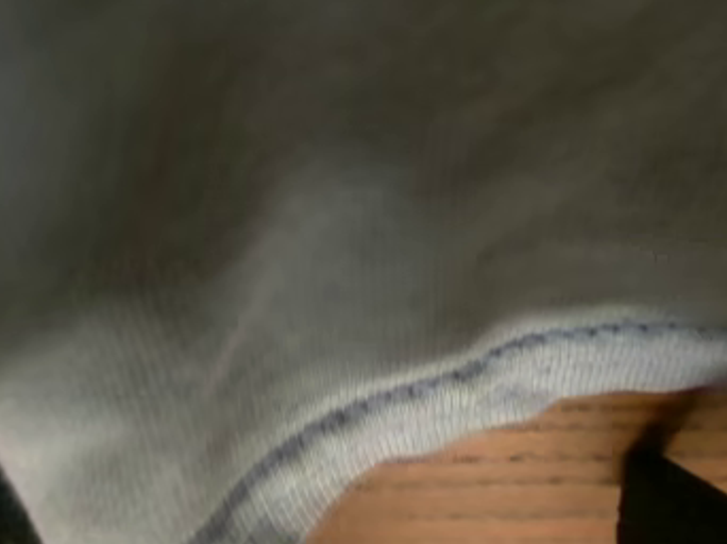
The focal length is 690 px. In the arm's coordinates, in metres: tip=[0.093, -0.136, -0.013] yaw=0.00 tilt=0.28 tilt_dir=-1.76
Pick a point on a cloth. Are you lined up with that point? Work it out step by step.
Cloth: at (224, 166)
Where the gripper would land: (335, 480)
Error right in the picture ≈ -0.011 m
Error up in the picture ≈ 0.050 m
Picture right, in the arm's axes = (cos(yaw), sin(yaw)) = (cos(0.00), sin(0.00)) = (1.000, 0.000)
Picture up, in the arm's axes = (-sin(yaw), cos(yaw)) = (0.000, 1.000)
Move = error right · picture right + error up · picture up = -0.011 · (1.000, 0.000) + 0.050 · (0.000, 1.000) = (-0.011, 0.050) m
New position = tip + move = (0.093, -0.136) + (-0.011, 0.050) = (0.082, -0.086) m
Length of the move = √((-0.011)² + 0.050²) = 0.051 m
Lined up (within 0.02 m)? 0.051 ≥ 0.02, so no
